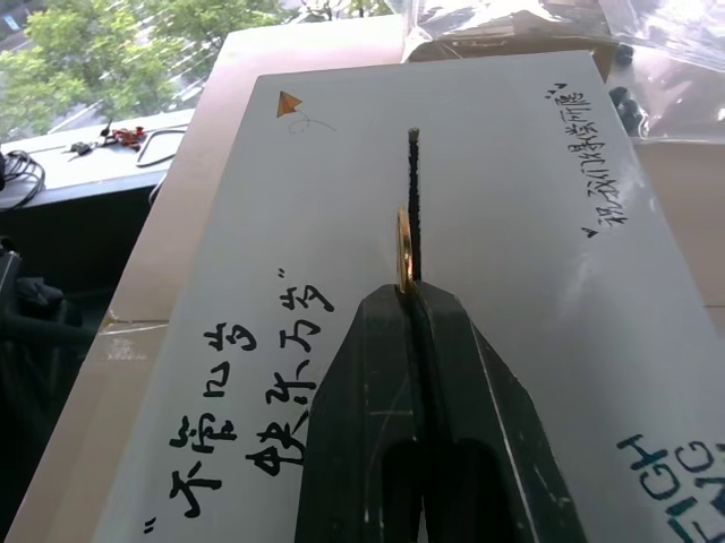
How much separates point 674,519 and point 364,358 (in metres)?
0.07

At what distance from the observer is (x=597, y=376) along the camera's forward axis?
3.82 inches

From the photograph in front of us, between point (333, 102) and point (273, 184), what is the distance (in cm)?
4.2

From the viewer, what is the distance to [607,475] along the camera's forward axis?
0.09 m

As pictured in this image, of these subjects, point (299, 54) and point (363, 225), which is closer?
point (363, 225)

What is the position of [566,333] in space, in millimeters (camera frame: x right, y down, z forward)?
(47, 13, 103)

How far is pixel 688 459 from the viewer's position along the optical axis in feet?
0.28

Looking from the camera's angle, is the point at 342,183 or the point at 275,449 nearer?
the point at 275,449

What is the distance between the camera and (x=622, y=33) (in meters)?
0.30

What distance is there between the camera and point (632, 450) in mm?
87

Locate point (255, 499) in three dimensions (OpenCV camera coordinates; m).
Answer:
(-0.021, 0.044, 0.086)

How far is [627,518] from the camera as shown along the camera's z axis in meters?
0.08

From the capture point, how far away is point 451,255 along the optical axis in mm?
117

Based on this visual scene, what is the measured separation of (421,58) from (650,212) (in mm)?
260

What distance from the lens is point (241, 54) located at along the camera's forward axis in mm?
513

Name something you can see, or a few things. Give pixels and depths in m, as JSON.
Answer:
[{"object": "gold coin", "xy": [403, 248], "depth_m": 0.092}]

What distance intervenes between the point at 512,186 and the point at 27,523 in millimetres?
288
